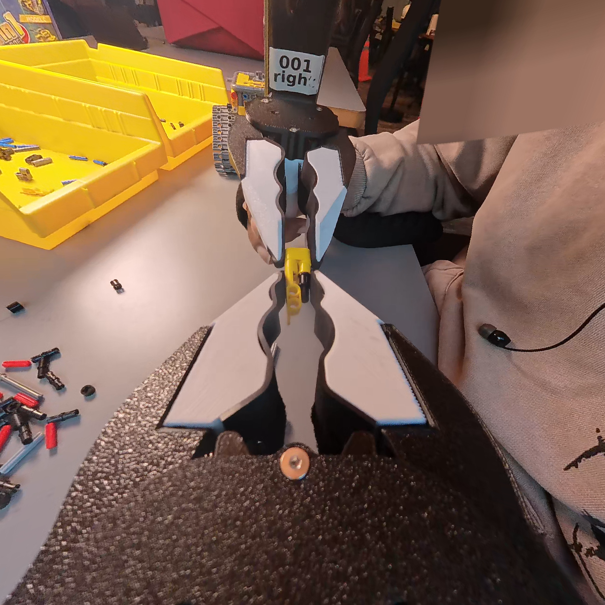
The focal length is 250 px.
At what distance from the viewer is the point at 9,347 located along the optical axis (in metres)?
0.201

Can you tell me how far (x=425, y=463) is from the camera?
56 mm

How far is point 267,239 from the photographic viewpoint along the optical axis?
5.72 inches

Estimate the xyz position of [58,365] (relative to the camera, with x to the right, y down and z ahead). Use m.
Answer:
(-0.189, 0.049, 0.196)

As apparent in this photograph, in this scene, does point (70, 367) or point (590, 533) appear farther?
point (70, 367)

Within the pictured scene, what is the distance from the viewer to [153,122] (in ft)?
1.099

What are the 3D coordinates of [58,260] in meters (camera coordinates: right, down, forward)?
(-0.253, -0.044, 0.263)

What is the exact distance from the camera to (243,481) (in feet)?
0.161

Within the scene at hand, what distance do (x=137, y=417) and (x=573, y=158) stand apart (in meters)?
0.292

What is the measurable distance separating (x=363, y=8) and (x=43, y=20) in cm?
393.9

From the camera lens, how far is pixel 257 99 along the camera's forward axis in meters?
0.199

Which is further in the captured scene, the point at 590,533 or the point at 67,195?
the point at 67,195

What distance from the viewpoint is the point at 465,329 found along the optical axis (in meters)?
0.225

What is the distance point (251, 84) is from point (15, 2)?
398 millimetres

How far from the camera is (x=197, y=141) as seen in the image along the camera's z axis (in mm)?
420

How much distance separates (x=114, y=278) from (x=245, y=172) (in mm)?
191

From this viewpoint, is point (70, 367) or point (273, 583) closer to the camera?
point (273, 583)

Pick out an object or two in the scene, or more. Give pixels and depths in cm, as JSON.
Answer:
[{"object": "black pin", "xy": [304, 285], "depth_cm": 13.8}]
